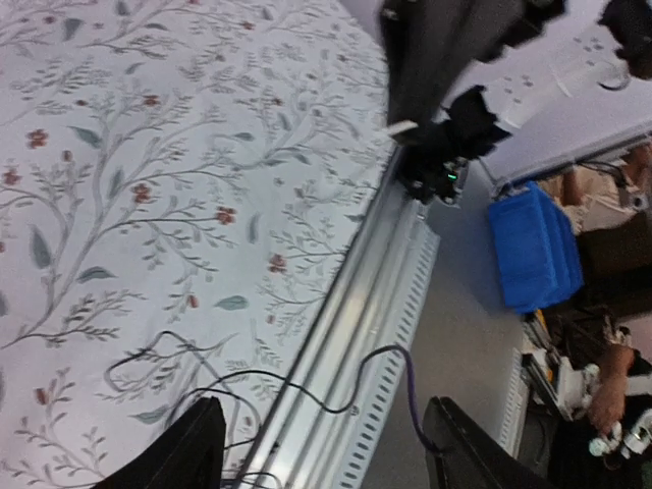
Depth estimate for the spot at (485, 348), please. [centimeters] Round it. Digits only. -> 48
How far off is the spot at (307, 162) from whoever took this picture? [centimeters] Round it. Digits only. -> 35
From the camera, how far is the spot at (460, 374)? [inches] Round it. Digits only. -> 17
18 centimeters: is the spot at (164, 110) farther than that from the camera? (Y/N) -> Y
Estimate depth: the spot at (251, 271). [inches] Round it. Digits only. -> 11
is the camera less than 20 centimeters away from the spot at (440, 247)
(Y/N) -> N
